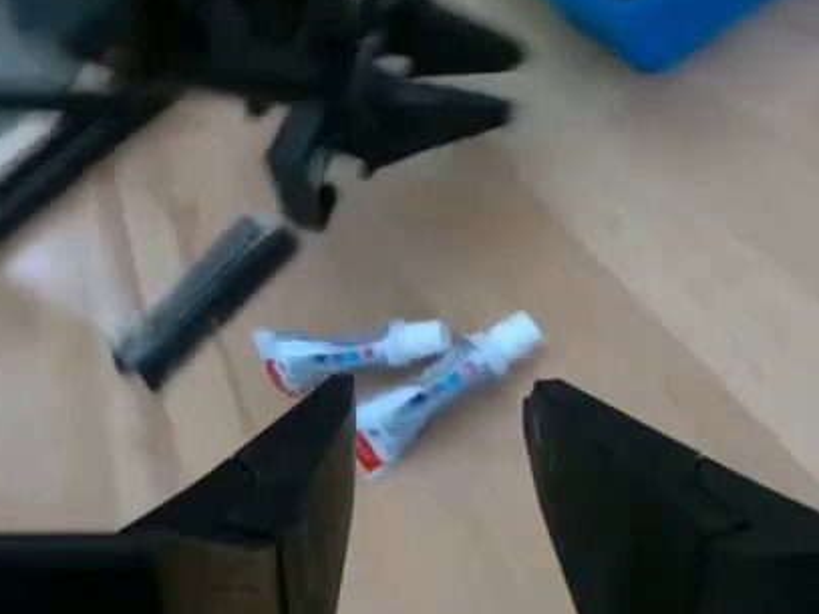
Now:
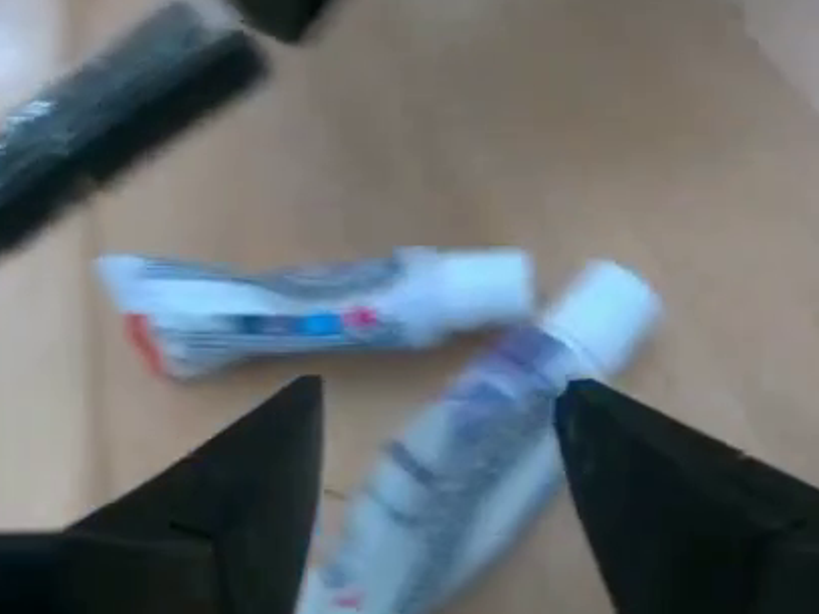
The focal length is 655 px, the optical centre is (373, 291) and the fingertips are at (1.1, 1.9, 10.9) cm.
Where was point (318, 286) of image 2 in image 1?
[351, 341]
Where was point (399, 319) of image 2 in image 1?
[387, 352]
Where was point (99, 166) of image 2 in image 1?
[218, 312]
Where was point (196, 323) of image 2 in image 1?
[296, 360]
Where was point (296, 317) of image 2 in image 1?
[340, 354]
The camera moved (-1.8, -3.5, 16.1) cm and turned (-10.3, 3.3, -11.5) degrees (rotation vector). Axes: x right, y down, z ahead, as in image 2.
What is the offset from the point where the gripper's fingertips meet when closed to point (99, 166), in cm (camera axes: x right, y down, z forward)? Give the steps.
Match in image 1: (218, 312)
Lens distortion: small
With the camera's turn undone = (218, 312) rotated by (10.3, -3.3, 11.5) degrees = (186, 157)
Shift in x = 186 - 99 = 87 px
Pixels from centre = 186 - 373 = -187 px
Depth = (focal length · move right - pixels from centre · move ahead) / shift = (655 · (-1.8) - (-187) · 16.1) / 87 = (-1179 - (-3010.7)) / 87 = 1831.7 / 87 = 21.1 cm
Right of the camera = (x - centre x) · depth / focal length = (99 - 373) · 21.1 / 655 = -8.8 cm
Down from the camera = (y - centre y) · depth / focal length = (166 - 291) · 21.1 / 655 = -4.0 cm
From the fingertips = (right, down, depth) - fingertips = (-8.8, -4.0, 21.1) - (1.1, 1.9, 10.9) = (-9.9, -5.9, 10.2) cm
Between the fingers? no
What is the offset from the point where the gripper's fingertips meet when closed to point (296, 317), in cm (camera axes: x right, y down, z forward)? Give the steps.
Match in image 1: (340, 354)
Lens distortion: small
With the camera's turn undone = (340, 354) rotated by (10.3, -3.3, 11.5) degrees = (302, 225)
Shift in y = 225 - 317 = -92 px
Pixels from centre = 225 - 291 = -66 px
Depth = (focal length · move down - pixels from centre · move ahead) / shift = (655 · (-3.5) - (-66) · 16.1) / (-92) = (-2292.5 - (-1062.6)) / (-92) = -1229.9 / (-92) = 13.4 cm
Right of the camera = (x - centre x) · depth / focal length = (296 - 373) · 13.4 / 655 = -1.6 cm
Down from the camera = (y - centre y) · depth / focal length = (317 - 291) · 13.4 / 655 = 0.5 cm
From the fingertips = (right, down, depth) - fingertips = (-1.6, 0.5, 13.4) - (1.1, 1.9, 10.9) = (-2.7, -1.4, 2.5) cm
Between the fingers? no
